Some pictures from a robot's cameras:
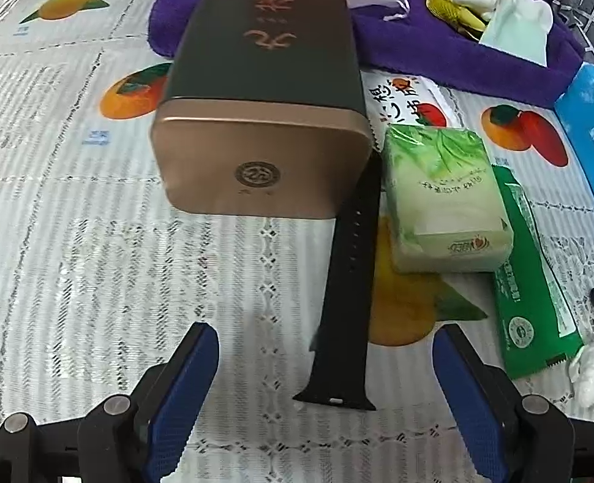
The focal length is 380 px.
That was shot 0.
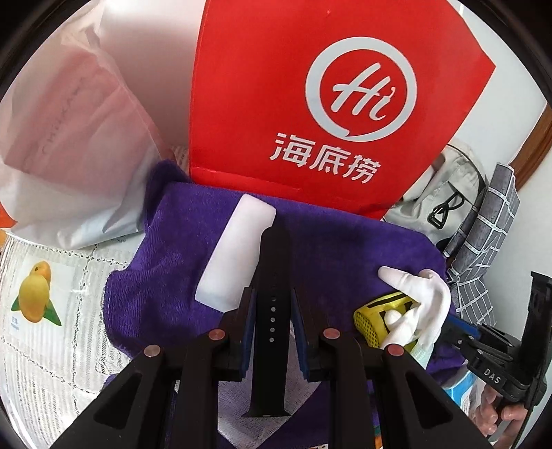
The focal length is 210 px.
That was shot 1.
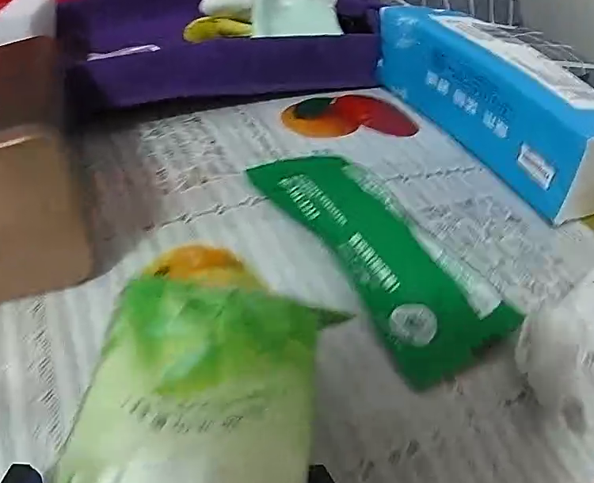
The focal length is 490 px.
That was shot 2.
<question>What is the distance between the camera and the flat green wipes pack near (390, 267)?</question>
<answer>About 178 millimeters</answer>
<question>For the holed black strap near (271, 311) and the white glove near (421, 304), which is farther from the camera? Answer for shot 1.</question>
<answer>The white glove</answer>
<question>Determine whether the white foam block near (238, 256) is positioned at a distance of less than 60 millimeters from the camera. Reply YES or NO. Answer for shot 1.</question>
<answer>NO</answer>
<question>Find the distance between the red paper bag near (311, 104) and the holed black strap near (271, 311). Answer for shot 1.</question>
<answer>About 133 millimeters</answer>
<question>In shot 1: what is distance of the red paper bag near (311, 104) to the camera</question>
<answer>About 119 millimeters</answer>
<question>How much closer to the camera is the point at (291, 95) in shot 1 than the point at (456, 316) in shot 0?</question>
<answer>50 millimeters</answer>
